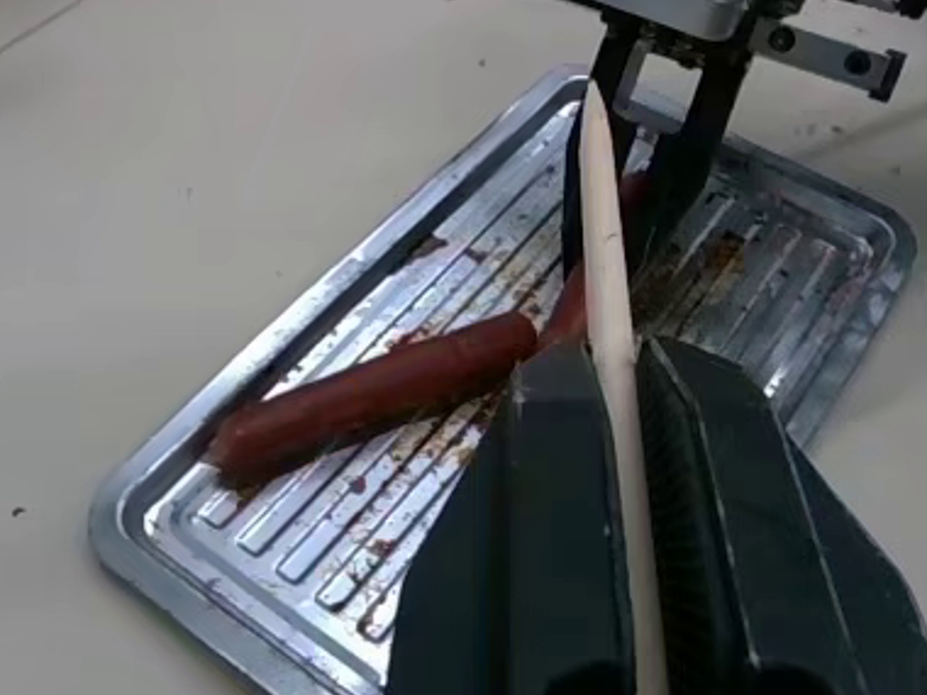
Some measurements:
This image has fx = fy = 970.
Width-wise, the sausage at (384, 391) comes in at 0.7 inches.
The maximum extent of the sausage at (384, 391) is roughly 3.4 inches.
From the lens, the sausage at (384, 391) is about 9.4 inches away.
